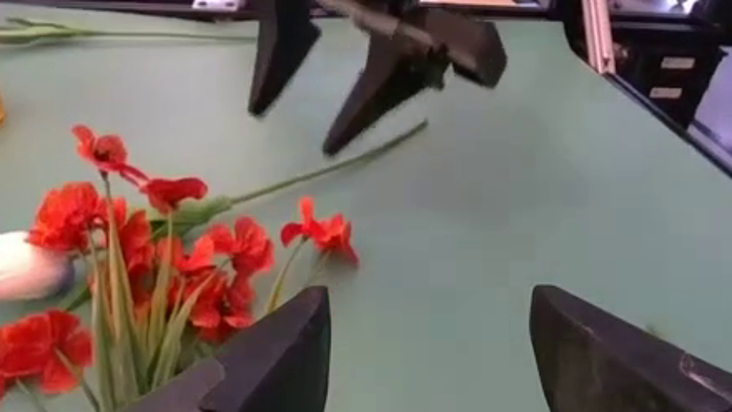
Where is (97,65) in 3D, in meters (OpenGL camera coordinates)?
(-0.248, 0.130, -0.506)

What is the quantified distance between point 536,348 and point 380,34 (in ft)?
0.794

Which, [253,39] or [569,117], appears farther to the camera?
[253,39]

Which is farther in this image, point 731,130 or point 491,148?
point 731,130

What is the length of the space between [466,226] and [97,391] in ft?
0.717

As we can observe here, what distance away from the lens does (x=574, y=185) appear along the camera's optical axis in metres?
0.385

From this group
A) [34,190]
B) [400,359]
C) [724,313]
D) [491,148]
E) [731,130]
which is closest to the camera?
[400,359]

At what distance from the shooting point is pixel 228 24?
61.4 cm

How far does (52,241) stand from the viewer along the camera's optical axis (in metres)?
0.244

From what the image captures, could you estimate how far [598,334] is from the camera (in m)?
0.080

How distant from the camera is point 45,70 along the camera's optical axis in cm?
48.9

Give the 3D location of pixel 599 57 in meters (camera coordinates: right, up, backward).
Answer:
(0.264, 0.168, -0.602)

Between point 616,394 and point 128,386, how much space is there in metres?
0.184

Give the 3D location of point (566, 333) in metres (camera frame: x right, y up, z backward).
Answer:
(0.033, -0.021, -0.088)

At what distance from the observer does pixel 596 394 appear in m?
0.078

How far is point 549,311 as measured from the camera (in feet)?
0.308

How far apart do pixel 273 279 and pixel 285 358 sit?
218mm

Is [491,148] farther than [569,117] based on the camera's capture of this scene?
No

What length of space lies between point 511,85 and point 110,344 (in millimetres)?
433

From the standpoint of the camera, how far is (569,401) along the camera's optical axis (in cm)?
8.7

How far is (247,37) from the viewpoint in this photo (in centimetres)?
58.8

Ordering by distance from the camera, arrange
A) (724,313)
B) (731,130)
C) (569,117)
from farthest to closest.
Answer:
(731,130), (569,117), (724,313)

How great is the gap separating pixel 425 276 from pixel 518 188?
0.399 feet
